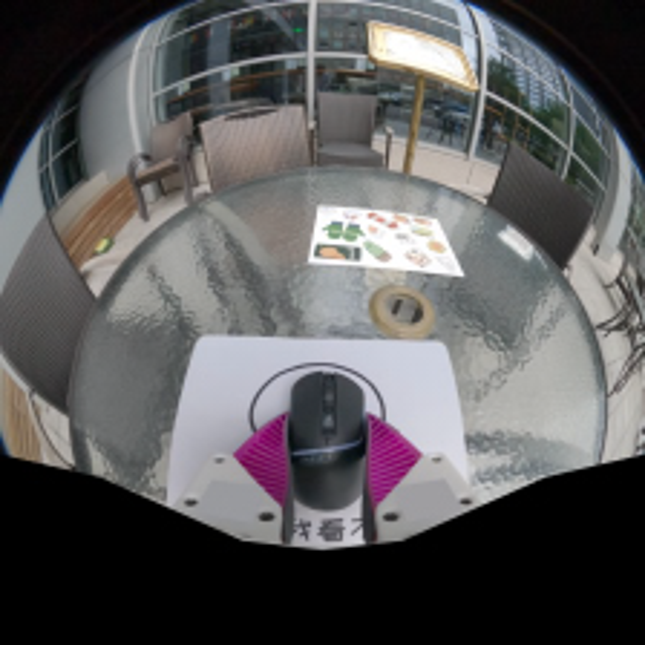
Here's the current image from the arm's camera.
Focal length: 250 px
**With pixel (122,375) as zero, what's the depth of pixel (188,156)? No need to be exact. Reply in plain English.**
1479 mm behind.

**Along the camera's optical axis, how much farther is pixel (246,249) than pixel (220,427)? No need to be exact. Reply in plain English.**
The gap is 146 mm.

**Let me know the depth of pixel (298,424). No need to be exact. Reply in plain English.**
That's 134 mm.

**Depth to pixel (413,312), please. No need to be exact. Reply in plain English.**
Its depth is about 274 mm.

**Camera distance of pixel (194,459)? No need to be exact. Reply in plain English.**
Estimated at 179 mm.

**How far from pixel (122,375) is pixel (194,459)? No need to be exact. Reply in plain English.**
~145 mm

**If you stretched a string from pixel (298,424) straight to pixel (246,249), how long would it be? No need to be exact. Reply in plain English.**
~284 mm

